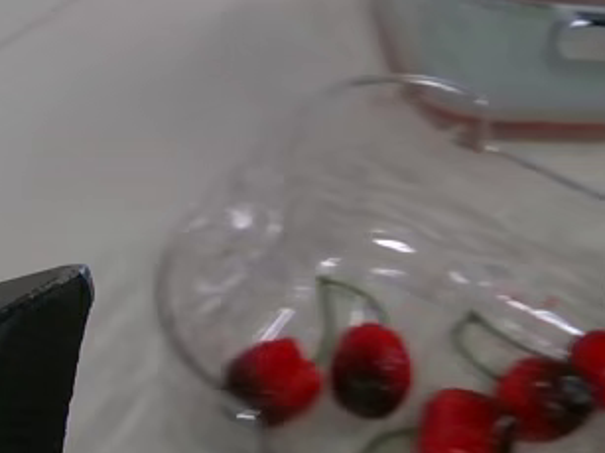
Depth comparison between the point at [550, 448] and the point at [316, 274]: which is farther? point at [316, 274]
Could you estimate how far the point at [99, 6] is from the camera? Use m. 0.439
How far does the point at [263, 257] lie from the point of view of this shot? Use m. 0.304
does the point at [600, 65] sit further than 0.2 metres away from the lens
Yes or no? yes
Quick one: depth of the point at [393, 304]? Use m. 0.312
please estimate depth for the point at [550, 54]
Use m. 0.339
